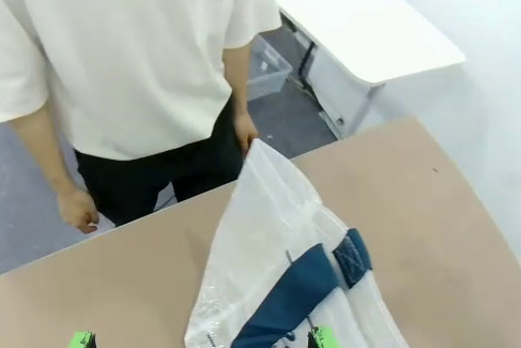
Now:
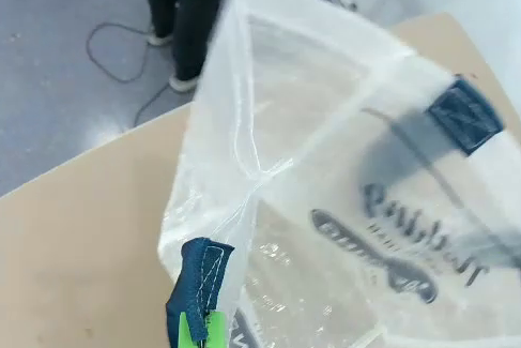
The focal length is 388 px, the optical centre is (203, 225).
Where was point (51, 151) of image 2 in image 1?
[57, 250]
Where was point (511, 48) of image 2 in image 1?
[484, 143]
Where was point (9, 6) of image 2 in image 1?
hidden
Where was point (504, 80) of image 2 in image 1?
[480, 175]
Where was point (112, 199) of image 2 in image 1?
[112, 279]
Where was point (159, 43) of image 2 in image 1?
hidden
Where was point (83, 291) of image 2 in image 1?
out of view
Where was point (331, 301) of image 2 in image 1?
out of view
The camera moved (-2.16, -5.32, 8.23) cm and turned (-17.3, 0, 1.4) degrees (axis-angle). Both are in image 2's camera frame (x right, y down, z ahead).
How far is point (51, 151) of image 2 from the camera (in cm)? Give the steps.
Match in image 1: (57, 250)
Lens distortion: too large to triangulate
Depth ≈ 130.4 cm
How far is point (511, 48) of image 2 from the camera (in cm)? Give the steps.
Match in image 1: (484, 143)
Lens distortion: too large to triangulate
Depth ≈ 90.5 cm
